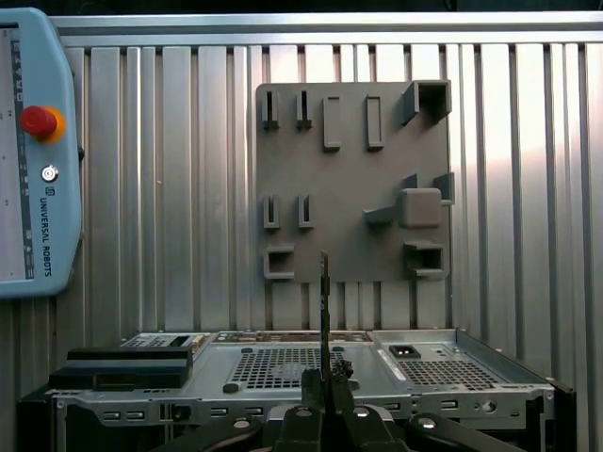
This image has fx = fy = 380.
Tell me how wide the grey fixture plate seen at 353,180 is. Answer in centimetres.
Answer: 19.8cm
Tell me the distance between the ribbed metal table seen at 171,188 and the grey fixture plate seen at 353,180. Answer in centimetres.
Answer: 19.9cm
